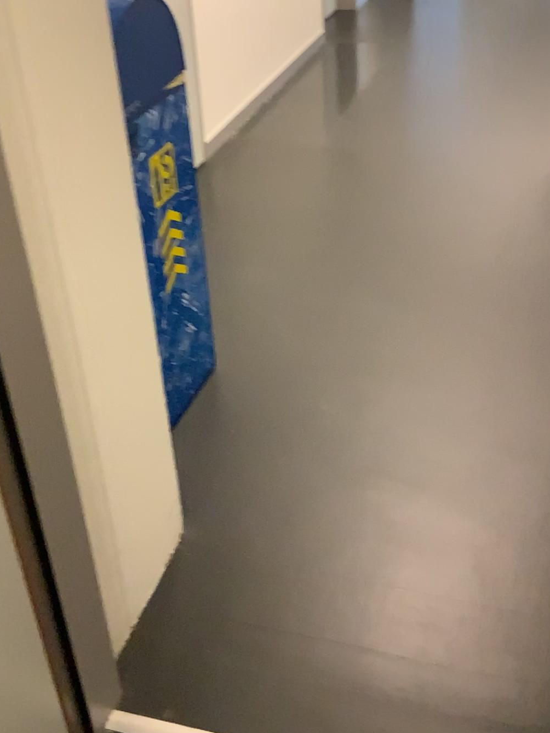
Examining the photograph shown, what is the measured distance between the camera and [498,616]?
70.6 inches

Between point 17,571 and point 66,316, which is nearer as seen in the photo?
point 17,571

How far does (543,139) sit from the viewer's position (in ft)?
13.5

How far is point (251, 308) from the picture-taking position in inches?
115

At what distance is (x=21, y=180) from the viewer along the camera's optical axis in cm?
116

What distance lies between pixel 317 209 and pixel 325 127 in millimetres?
1067

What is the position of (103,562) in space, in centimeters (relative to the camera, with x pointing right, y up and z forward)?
(-30, -34, 154)

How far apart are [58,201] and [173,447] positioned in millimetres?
1053

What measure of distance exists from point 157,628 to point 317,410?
0.82 m

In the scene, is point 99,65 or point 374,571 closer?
point 99,65

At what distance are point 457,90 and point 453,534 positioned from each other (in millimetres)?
3505

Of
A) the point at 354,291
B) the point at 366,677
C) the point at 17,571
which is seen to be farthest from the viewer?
the point at 354,291

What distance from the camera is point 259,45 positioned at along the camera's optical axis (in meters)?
4.63

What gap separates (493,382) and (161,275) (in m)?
1.01

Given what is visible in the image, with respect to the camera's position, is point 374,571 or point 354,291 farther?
point 354,291

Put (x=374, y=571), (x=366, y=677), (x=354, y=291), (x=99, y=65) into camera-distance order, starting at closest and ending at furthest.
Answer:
(x=99, y=65) < (x=366, y=677) < (x=374, y=571) < (x=354, y=291)

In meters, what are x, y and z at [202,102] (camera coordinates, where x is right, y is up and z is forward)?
(-0.34, 1.25, 4.07)

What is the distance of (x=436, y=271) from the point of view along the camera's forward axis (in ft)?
10.1

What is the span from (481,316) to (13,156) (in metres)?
1.95

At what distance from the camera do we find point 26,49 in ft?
3.89

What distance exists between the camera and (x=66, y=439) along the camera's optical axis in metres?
1.38

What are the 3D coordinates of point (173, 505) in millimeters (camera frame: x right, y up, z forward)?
(-223, -305, 1940)

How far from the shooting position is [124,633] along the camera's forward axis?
5.70 feet
